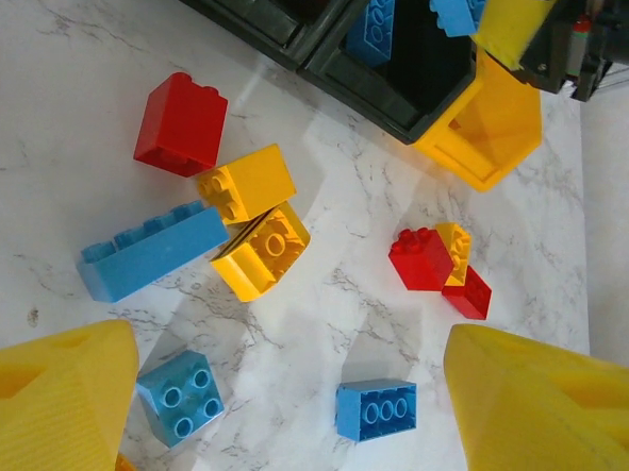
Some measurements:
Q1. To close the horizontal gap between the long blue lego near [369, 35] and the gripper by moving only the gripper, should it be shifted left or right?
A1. right

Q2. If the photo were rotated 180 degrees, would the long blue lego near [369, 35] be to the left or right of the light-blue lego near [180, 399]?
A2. left

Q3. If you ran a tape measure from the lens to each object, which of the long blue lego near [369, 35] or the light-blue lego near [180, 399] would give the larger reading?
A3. the long blue lego

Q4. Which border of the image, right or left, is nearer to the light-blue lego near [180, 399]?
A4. left

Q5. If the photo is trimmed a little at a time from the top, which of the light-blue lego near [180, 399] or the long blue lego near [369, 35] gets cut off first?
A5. the long blue lego

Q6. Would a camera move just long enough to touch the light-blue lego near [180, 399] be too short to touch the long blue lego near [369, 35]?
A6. yes

